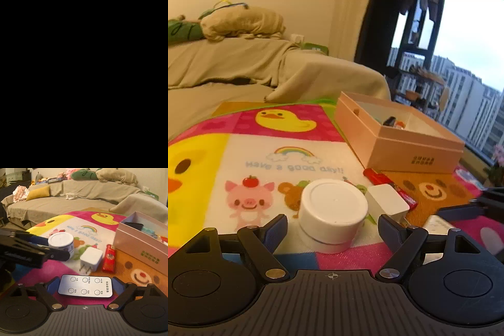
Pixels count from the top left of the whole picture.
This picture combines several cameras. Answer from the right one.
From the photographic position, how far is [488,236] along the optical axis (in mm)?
194

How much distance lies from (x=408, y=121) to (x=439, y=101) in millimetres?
2059

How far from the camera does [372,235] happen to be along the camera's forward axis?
0.175 m

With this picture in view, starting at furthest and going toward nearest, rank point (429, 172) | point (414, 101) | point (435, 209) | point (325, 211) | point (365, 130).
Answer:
point (414, 101)
point (429, 172)
point (365, 130)
point (435, 209)
point (325, 211)

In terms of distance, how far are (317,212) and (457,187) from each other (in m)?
0.278

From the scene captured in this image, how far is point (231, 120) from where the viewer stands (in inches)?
12.16

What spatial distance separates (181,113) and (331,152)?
1.806 ft

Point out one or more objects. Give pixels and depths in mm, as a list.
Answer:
- white round jar (333, 206): 143 mm
- colourful mat (202, 165): 194 mm

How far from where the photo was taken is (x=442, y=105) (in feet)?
6.657

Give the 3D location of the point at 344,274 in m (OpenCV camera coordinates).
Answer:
(0.003, 0.035, 0.058)

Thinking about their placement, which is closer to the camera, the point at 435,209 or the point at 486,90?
the point at 435,209

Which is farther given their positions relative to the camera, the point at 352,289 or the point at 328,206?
the point at 328,206

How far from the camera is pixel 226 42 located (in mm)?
741

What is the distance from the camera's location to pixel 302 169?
0.776 ft

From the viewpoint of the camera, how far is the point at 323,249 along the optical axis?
0.474ft

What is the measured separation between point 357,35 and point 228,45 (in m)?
0.664

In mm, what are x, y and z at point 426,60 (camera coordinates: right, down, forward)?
(1310, -1545, 2263)

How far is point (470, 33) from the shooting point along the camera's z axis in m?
1.570
